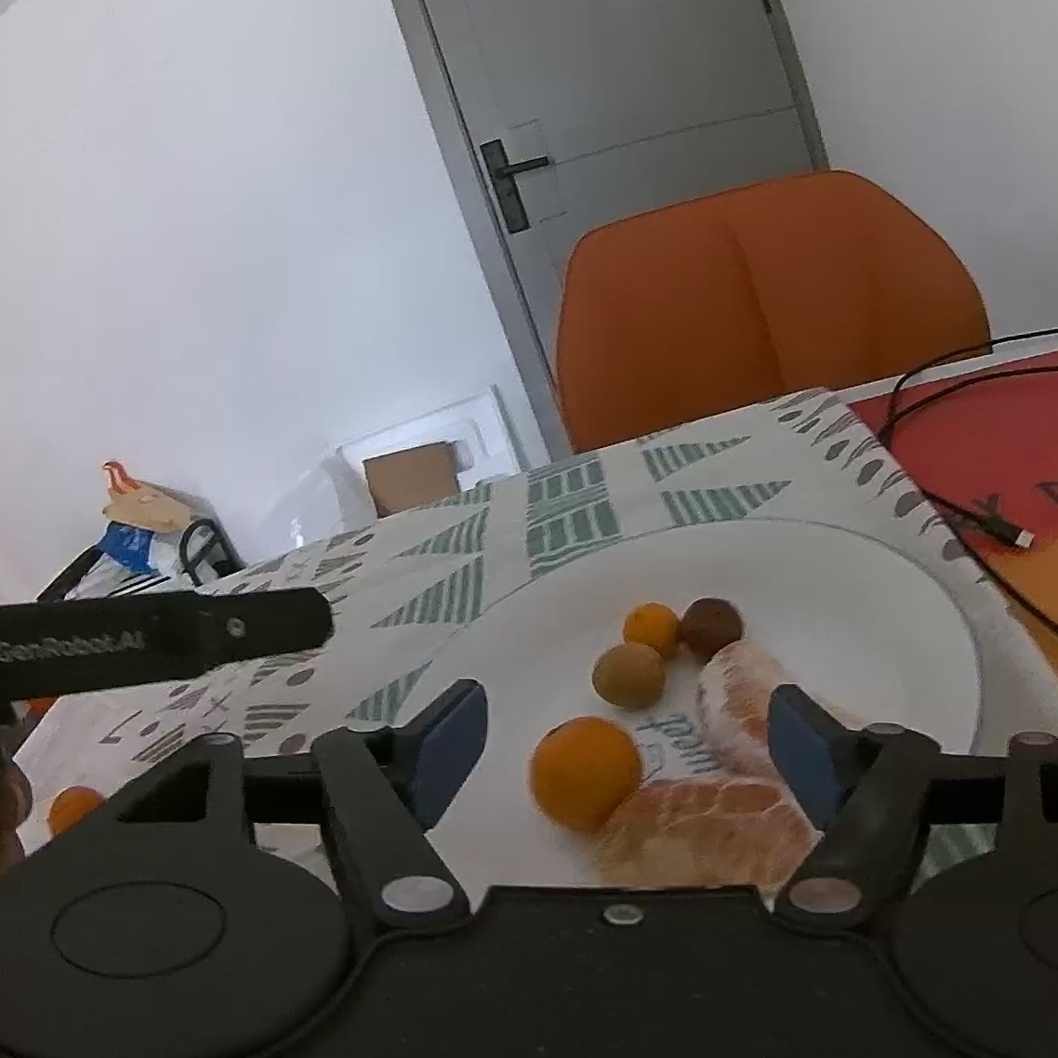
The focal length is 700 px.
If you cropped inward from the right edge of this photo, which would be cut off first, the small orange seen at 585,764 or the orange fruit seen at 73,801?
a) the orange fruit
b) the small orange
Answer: b
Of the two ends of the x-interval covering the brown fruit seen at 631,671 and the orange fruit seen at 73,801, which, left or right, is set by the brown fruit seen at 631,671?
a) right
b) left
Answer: a
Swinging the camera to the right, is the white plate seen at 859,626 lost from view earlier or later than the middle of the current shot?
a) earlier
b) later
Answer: b
